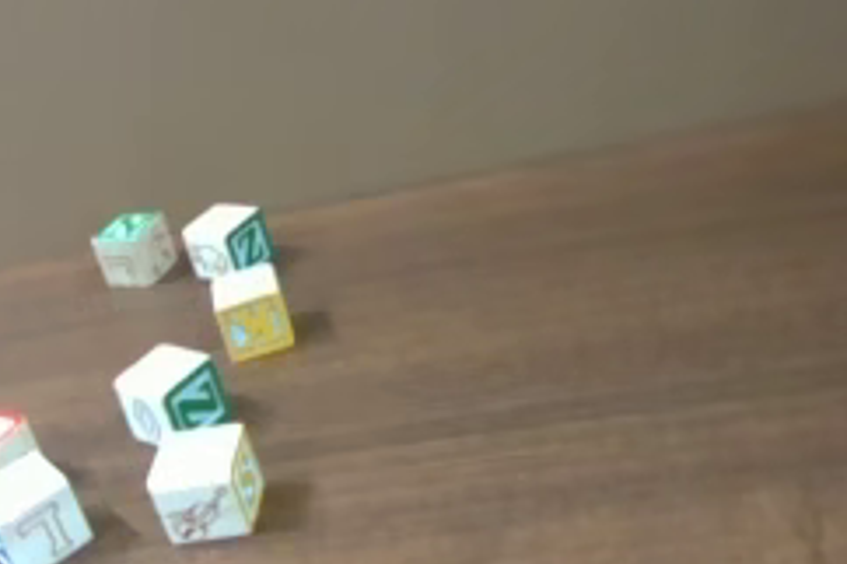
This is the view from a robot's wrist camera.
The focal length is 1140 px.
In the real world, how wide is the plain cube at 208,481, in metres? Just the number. 0.037
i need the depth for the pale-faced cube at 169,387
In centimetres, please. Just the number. 44.5
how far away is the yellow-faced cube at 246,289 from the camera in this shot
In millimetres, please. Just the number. 515
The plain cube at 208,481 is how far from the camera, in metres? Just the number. 0.388
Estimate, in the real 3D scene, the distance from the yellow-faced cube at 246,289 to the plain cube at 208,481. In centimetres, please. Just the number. 13.9
